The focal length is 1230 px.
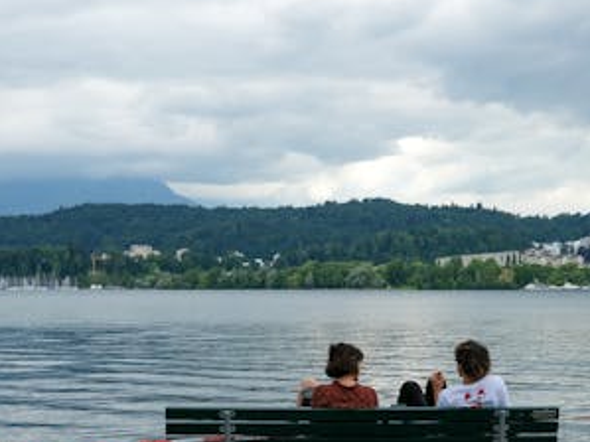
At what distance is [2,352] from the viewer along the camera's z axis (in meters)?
57.0

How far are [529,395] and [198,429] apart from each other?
24.0 meters

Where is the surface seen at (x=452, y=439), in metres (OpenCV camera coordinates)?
(1.60, 2.21, 12.36)

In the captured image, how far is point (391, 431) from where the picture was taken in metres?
12.1

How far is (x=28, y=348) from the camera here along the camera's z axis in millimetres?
60279

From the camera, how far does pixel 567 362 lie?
166 ft

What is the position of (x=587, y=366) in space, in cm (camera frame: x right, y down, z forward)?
(1154, 573, 4799)

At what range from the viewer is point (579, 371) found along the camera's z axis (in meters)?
44.6

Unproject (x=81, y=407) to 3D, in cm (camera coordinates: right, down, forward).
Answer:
(-520, 457, 3027)

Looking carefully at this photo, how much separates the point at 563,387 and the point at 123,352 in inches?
1014

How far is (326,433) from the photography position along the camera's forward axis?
12098mm

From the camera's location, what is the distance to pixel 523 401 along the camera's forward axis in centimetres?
3284

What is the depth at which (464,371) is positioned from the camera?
13.6m

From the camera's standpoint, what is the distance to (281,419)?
1212 centimetres
